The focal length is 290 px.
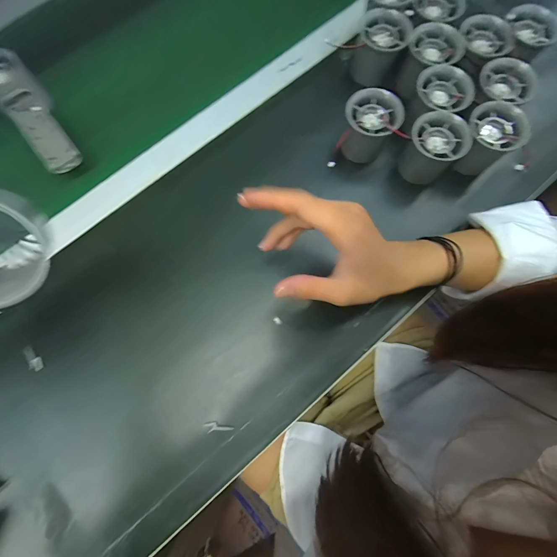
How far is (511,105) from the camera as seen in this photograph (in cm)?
29.4

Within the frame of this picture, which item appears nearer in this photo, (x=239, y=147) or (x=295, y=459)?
(x=239, y=147)

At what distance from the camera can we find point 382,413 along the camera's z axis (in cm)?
38.7

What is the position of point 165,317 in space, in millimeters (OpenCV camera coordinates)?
(-180, 62, 458)

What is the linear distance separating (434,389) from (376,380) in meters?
0.131

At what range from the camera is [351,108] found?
0.298 metres

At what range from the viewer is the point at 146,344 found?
1.443ft

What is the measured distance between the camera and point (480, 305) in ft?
0.823

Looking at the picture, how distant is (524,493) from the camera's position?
13.4 cm

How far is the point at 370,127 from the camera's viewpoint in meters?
0.300

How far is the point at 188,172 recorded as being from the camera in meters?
0.420

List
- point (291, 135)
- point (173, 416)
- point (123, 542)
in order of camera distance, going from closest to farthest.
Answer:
point (123, 542) < point (291, 135) < point (173, 416)

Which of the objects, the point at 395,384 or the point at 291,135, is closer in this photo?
the point at 291,135

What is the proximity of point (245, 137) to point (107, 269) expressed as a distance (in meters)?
0.275

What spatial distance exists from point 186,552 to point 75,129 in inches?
32.33

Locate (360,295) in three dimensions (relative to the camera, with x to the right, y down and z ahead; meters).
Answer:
(0.062, 0.013, 0.218)

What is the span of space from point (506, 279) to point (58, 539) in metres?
0.466

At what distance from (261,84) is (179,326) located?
1.217 feet

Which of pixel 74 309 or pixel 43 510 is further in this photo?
pixel 74 309

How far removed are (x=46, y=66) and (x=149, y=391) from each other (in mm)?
455

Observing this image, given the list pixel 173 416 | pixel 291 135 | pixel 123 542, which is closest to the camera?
pixel 123 542

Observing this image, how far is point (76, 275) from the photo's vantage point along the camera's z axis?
0.406 metres

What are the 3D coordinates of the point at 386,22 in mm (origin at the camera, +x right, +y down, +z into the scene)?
(124, -292, 330)
